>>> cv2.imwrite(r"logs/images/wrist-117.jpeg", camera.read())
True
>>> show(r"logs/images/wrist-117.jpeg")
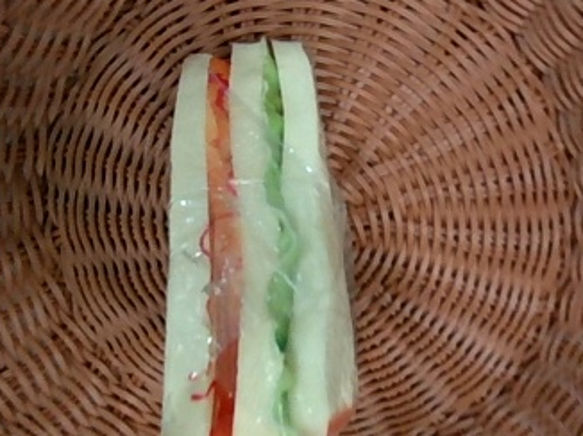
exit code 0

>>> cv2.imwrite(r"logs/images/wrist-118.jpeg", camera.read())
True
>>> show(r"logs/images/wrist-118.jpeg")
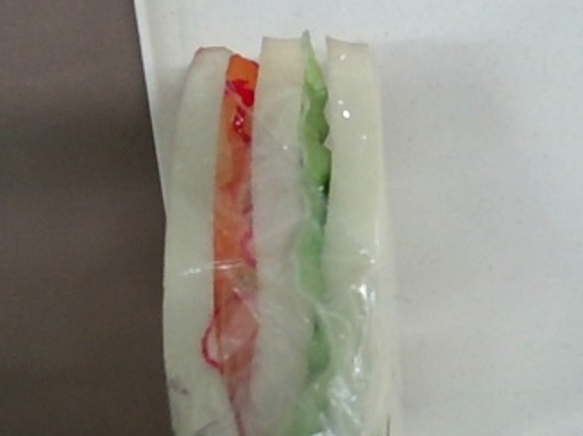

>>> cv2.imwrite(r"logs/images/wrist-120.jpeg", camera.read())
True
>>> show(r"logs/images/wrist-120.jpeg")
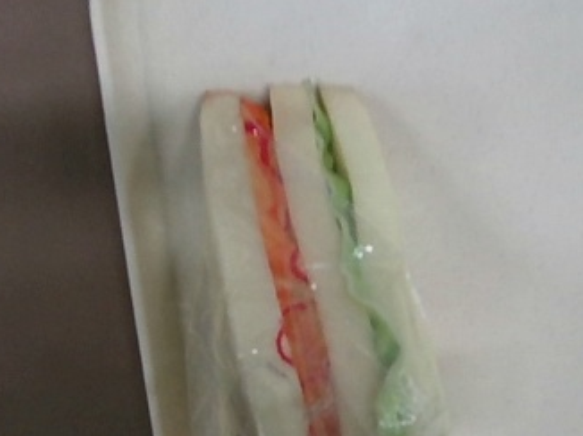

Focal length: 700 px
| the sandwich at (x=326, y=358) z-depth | 15.8 cm |
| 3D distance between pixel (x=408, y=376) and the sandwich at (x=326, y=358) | 1.9 cm |
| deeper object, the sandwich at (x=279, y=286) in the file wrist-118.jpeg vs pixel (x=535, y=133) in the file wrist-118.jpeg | Pixel (x=535, y=133) in the file wrist-118.jpeg |
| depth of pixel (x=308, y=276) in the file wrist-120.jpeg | 16.7 cm |
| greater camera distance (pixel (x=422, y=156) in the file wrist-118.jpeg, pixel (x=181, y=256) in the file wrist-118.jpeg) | Pixel (x=422, y=156) in the file wrist-118.jpeg |
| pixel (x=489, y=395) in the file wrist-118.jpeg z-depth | 25.6 cm |
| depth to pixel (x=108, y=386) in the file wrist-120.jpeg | 24.3 cm |
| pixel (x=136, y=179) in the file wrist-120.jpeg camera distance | 22.0 cm |
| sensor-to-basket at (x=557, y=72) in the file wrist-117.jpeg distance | 24.9 cm |
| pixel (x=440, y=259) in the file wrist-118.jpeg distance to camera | 24.2 cm |
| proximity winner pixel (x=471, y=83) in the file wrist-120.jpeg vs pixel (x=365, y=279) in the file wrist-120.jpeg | Pixel (x=365, y=279) in the file wrist-120.jpeg |
